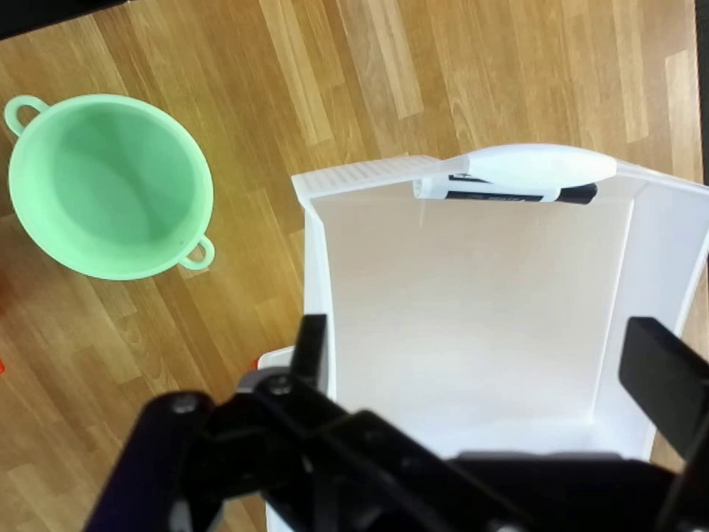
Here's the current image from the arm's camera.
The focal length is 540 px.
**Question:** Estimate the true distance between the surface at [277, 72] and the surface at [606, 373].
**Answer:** Straight line: 38.3 centimeters.

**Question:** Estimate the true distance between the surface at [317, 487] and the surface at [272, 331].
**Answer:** Straight line: 50.1 centimeters.

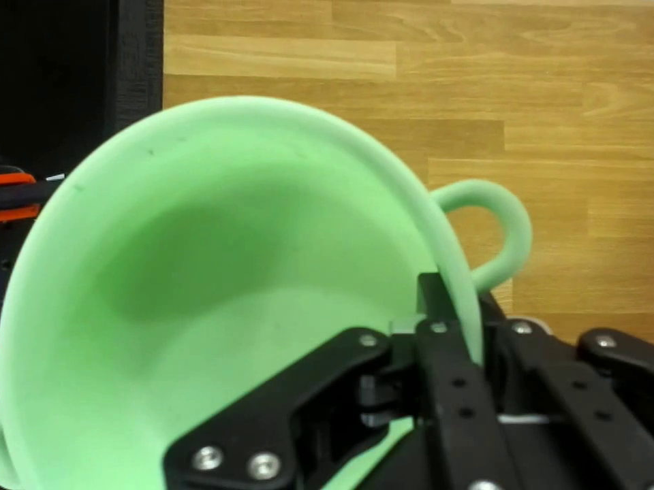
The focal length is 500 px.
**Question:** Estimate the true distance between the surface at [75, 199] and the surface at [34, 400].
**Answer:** Straight line: 6.2 centimeters.

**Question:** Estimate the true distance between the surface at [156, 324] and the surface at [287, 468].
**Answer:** Straight line: 12.0 centimeters.

